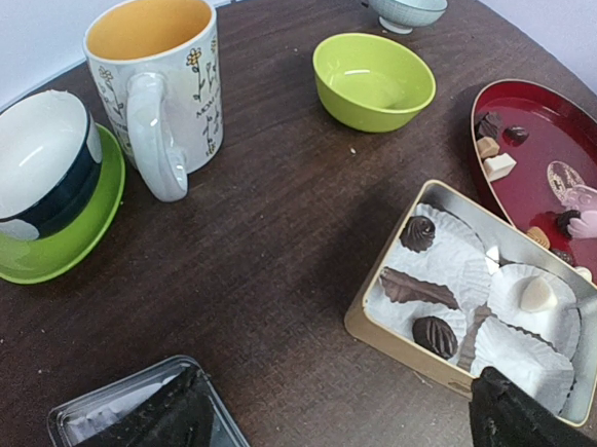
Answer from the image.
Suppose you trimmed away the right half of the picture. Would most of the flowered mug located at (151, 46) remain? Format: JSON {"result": "yes"}
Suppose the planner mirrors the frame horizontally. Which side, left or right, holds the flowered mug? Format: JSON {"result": "right"}
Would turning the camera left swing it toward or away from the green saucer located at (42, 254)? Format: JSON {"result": "toward"}
